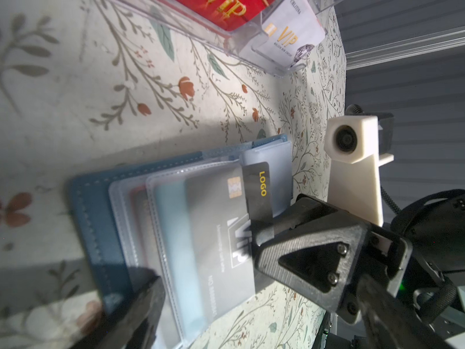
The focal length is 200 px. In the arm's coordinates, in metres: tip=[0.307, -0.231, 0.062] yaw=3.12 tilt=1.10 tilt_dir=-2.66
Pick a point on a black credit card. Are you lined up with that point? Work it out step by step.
Black credit card: pixel (256, 187)
Where the gripper would land if it went straight down: (208, 271)
Error right in the image ≈ 0.027 m
Error up in the image ≈ 0.043 m
Image right, in the arm's axes = (cos(yaw), sin(yaw)) = (cos(3.12), sin(3.12)) = (-1.000, 0.022)
Image up, in the arm's axes = (-sin(yaw), cos(yaw)) = (-0.022, -1.000)
Move = error right × image right + error up × image up = 0.027 × (-1.000, 0.022) + 0.043 × (-0.022, -1.000) = (-0.028, -0.042) m
Target = tip + move = (0.307, -0.231) + (-0.028, -0.042) = (0.279, -0.273) m
Distance to move = √((-0.028)² + (-0.042)²) = 0.050 m
Lined up (within 0.02 m)? 0.050 ≥ 0.02, so no
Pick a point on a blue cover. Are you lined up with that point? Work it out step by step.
Blue cover: pixel (91, 211)
Where the gripper would land if it went straight down: (208, 271)
Error right in the image ≈ -0.047 m
Error up in the image ≈ 0.038 m
Image right, in the arm's axes = (cos(yaw), sin(yaw)) = (cos(3.12), sin(3.12)) = (-1.000, 0.022)
Image up, in the arm's axes = (-sin(yaw), cos(yaw)) = (-0.022, -1.000)
Move = error right × image right + error up × image up = -0.047 × (-1.000, 0.022) + 0.038 × (-0.022, -1.000) = (0.046, -0.039) m
Target = tip + move = (0.307, -0.231) + (0.046, -0.039) = (0.353, -0.270) m
Distance to move = √(0.046² + (-0.039)²) = 0.060 m
Lined up (within 0.02 m)? 0.060 ≥ 0.02, so no
